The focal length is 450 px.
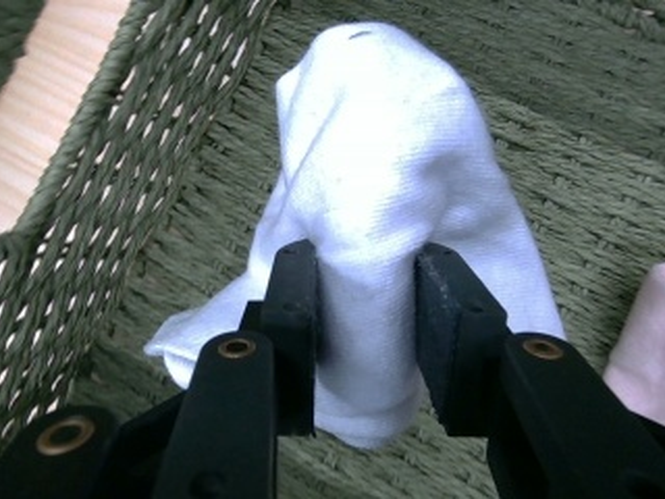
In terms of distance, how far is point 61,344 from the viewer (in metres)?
0.17

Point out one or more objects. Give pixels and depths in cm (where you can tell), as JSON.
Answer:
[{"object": "green woven basket", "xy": [73, 208], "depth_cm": 14.1}, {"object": "white sock", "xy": [383, 175]}]

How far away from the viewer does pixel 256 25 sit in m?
0.18

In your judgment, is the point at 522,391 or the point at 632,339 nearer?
the point at 522,391

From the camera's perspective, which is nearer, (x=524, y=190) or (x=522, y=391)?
(x=522, y=391)

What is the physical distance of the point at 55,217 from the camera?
0.447ft

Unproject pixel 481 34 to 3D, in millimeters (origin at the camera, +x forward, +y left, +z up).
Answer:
(178, -59, 85)

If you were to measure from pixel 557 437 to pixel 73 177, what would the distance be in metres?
0.14

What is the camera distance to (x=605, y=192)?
0.17 meters

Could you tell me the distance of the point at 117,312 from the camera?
0.19 metres

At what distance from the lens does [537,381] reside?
0.208ft

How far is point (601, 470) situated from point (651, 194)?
0.15m

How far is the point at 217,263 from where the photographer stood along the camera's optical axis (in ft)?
0.62

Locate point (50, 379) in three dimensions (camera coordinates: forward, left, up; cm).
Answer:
(17.5, 11.1, -5.1)

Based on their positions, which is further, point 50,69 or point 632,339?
point 50,69

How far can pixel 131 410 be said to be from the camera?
7.53 inches

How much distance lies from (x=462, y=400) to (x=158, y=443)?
4.9cm

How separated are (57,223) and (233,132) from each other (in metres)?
0.08
